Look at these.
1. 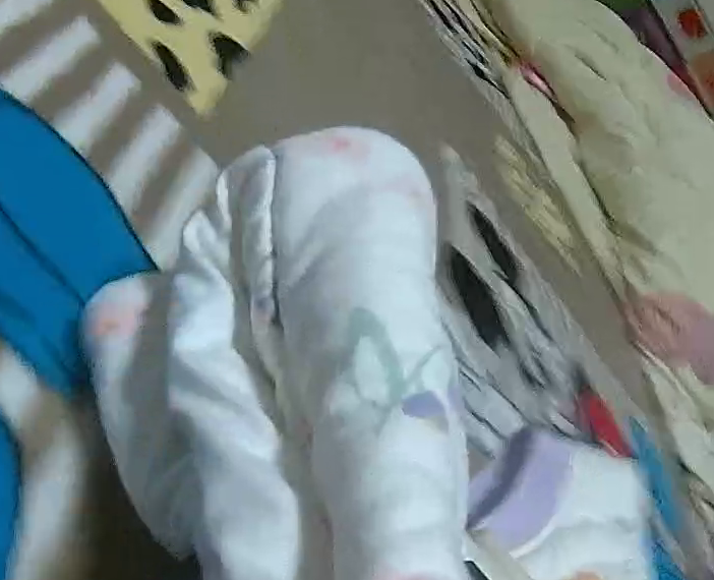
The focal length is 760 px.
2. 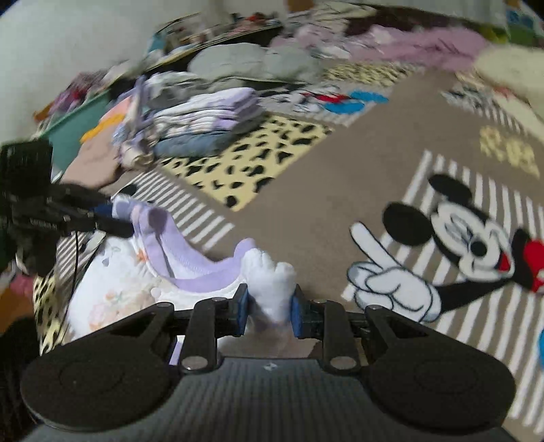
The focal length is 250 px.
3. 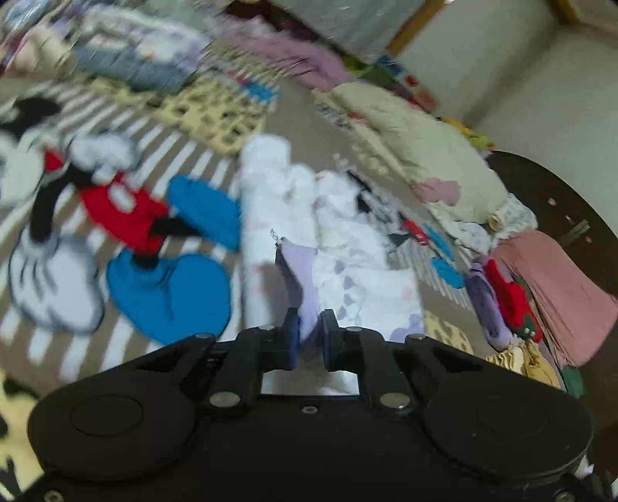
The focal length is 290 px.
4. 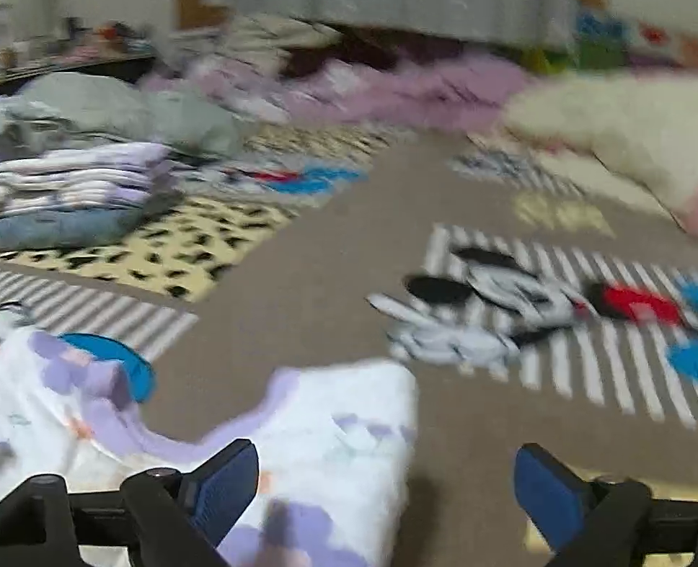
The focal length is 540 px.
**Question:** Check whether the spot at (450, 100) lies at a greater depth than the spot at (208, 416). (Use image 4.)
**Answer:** Yep.

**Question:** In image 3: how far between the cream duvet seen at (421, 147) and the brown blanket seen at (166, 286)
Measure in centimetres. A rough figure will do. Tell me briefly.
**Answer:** Close to 93 centimeters.

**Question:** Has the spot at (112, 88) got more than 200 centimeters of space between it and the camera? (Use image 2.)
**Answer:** Nope.

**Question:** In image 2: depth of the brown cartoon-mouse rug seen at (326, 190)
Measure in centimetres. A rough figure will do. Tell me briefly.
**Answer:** That's 33 centimeters.

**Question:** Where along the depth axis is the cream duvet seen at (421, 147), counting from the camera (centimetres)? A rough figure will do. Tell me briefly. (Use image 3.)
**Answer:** The camera is 89 centimeters from the cream duvet seen at (421, 147).

